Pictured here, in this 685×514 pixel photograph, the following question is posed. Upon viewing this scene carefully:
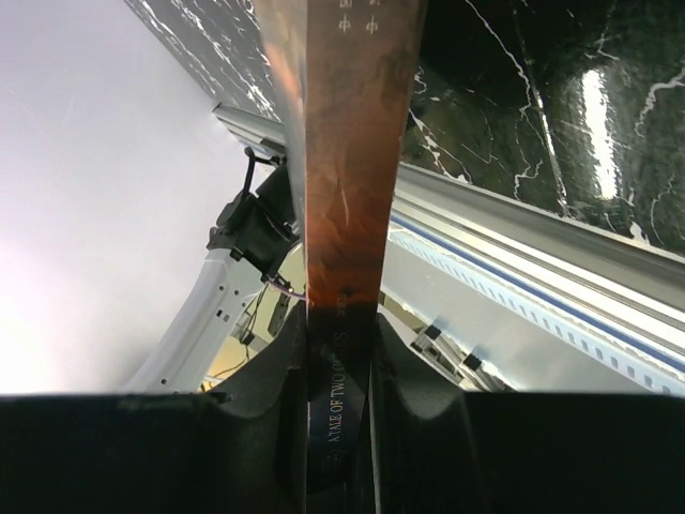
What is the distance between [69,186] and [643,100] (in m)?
0.759

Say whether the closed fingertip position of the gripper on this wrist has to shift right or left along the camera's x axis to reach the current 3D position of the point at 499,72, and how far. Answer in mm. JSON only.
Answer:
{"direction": "right", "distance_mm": 60}

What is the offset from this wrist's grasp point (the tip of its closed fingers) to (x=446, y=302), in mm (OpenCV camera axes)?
(136, 35, 411)

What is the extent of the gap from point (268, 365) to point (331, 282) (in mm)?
27

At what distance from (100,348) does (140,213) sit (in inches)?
11.03

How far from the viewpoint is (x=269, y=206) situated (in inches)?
19.40

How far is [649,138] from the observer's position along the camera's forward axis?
13.3 centimetres

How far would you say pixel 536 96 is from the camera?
15.4cm

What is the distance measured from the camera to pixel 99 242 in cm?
71.9

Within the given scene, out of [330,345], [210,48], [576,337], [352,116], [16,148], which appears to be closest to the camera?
[352,116]

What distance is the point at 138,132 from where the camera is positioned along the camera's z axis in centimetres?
68.5

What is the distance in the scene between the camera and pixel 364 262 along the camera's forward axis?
0.105 metres

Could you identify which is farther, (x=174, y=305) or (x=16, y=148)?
(x=174, y=305)

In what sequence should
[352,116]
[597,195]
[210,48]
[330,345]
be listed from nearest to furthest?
1. [352,116]
2. [330,345]
3. [597,195]
4. [210,48]

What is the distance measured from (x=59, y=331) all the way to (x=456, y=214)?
755 millimetres

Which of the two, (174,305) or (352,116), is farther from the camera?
(174,305)

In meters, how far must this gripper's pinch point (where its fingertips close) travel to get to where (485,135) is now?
0.114

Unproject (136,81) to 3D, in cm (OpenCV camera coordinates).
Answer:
(-33.2, -28.4, 65.5)

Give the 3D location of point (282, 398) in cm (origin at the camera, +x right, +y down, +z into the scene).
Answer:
(-1.2, 2.5, 7.6)

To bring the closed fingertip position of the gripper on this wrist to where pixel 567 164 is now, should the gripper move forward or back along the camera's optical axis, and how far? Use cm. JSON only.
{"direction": "forward", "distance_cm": 2.2}

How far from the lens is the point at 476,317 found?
50.2 centimetres

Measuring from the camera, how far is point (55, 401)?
34 mm

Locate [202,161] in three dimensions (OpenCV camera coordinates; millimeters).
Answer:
(-262, -183, 762)

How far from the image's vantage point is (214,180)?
0.789m

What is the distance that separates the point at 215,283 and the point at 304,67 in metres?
0.405

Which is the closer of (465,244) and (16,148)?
(465,244)

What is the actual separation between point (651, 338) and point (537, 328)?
0.431 feet
